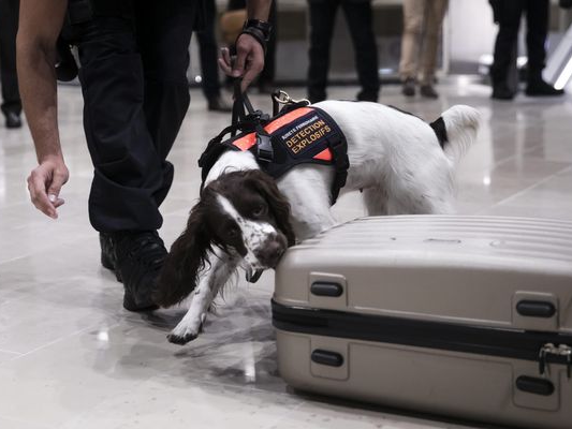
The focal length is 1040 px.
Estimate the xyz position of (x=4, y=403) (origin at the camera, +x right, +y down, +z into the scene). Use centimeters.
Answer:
(-62, 42, 229)

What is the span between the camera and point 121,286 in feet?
10.7

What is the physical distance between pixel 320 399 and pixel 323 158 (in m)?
0.71

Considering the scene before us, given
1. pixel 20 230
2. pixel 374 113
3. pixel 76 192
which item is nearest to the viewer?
pixel 374 113

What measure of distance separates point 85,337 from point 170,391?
506mm

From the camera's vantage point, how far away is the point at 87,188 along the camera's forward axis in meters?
5.00

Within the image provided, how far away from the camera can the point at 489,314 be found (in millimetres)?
2031

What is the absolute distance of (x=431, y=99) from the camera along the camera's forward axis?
8.92 metres

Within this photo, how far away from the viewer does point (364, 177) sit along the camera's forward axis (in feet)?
9.71

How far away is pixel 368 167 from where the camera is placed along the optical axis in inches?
115

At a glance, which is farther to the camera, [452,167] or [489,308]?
[452,167]

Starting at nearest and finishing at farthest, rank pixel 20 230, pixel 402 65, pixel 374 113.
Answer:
pixel 374 113 < pixel 20 230 < pixel 402 65

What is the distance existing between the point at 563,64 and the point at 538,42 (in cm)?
151

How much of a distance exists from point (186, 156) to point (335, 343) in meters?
3.82

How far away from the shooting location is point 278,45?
36.4ft

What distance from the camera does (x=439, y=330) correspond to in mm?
2076

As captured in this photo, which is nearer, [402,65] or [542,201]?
[542,201]

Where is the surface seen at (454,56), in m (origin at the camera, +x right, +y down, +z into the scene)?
(1.86, -1.75, 11.57)

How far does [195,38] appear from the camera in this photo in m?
10.0

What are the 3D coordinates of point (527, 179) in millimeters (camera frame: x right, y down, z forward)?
(1139, -165, 4945)

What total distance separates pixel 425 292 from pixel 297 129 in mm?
774

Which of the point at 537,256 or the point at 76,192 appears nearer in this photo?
the point at 537,256

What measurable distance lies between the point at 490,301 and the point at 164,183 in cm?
144
